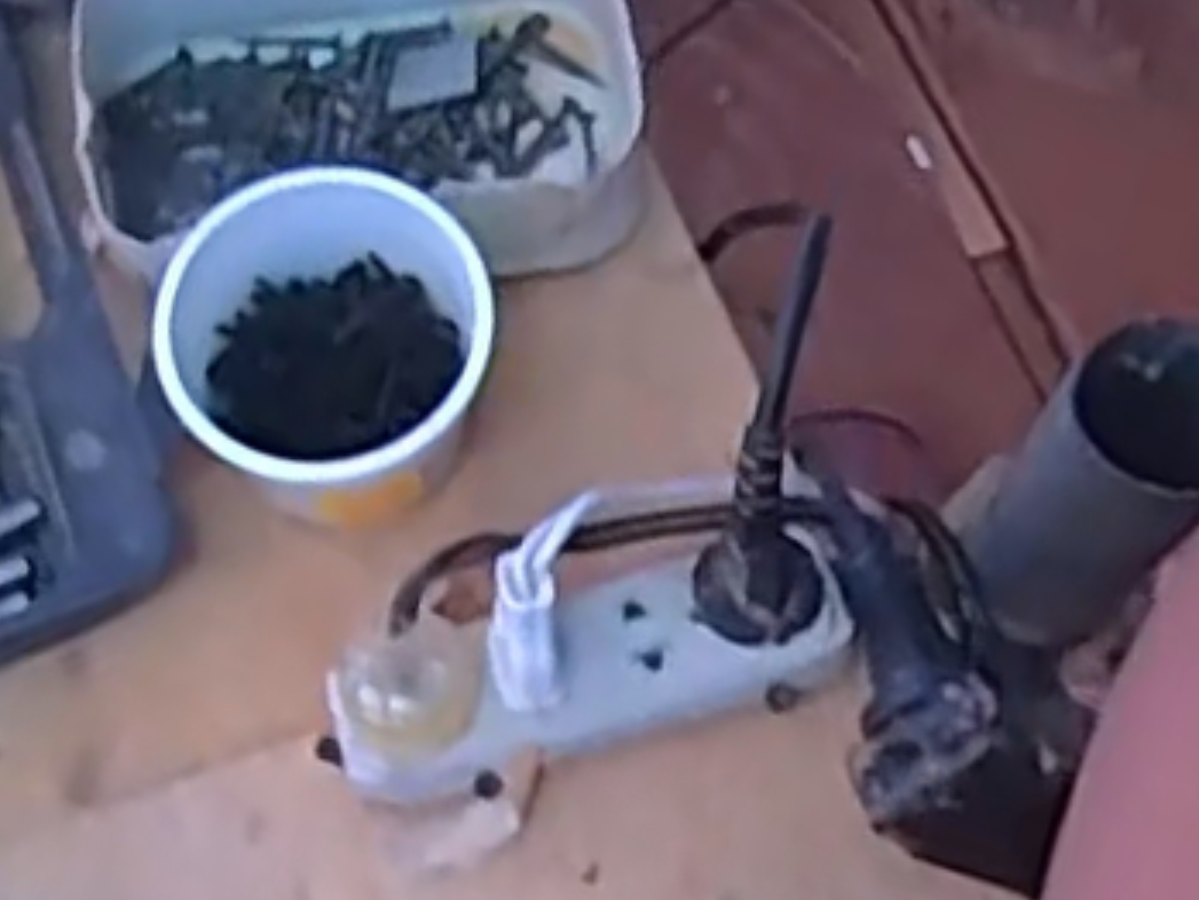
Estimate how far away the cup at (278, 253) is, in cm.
57.0
